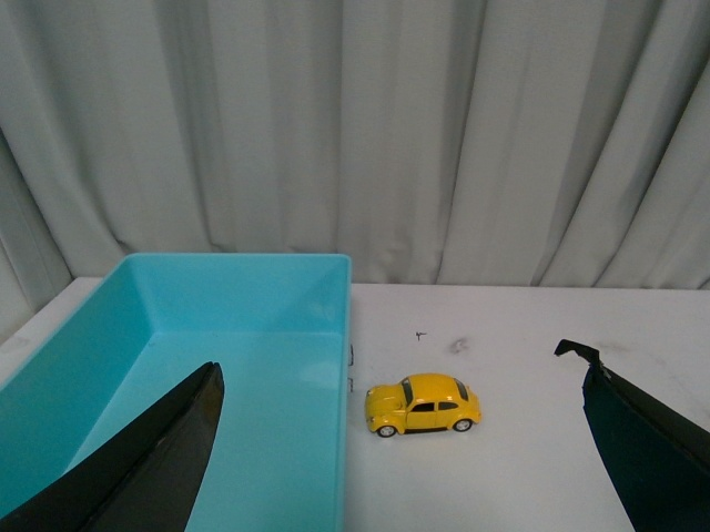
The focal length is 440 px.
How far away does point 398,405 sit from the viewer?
1.272ft

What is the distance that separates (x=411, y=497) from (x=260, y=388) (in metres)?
0.18

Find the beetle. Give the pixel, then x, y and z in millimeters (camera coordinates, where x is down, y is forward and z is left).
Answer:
(423, 406), at (116, 382, -59)

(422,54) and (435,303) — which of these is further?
(435,303)

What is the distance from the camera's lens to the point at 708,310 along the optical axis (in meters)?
0.56

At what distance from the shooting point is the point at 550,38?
0.41 meters

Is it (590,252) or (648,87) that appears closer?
(648,87)

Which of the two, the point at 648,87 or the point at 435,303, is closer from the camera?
the point at 648,87

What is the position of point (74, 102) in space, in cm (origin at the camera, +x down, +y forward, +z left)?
(-18.3, 47.1, 30.1)

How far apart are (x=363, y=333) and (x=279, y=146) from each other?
0.23 m

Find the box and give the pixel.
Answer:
(237,257)

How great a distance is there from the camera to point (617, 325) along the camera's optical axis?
1.769 feet

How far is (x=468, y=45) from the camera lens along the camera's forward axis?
1.447 ft

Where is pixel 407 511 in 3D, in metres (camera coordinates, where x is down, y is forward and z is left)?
(0.184, 0.339, -0.041)

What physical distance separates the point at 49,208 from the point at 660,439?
0.65 meters

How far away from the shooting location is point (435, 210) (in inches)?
21.03

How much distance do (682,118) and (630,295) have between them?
0.23 m

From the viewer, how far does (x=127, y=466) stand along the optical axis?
0.221 feet

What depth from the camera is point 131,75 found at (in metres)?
0.44
